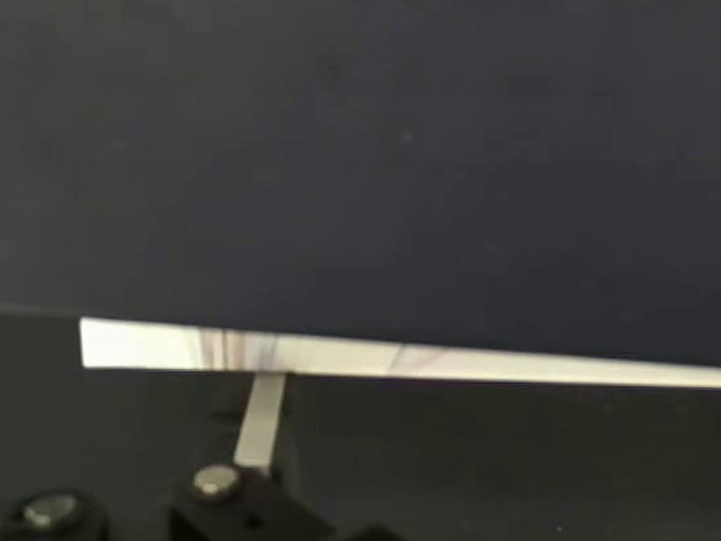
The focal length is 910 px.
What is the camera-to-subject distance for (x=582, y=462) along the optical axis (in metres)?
0.187

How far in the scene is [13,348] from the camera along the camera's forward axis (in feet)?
0.612

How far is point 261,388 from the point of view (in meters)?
0.147

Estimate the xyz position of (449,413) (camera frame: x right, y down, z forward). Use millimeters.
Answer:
(18, 29, 185)

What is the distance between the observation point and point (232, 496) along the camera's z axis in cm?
11.3

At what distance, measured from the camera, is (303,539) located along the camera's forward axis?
0.103 meters

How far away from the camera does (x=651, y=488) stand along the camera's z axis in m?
0.188

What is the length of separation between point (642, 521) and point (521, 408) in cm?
3.7

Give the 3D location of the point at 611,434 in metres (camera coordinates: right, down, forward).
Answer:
(0.051, 0.034, 0.185)

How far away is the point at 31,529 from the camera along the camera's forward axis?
10.5 cm

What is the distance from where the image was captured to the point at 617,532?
7.51 inches

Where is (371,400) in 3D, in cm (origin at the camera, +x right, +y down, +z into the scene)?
(0.2, 2.7, 18.5)

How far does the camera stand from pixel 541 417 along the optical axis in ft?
0.605
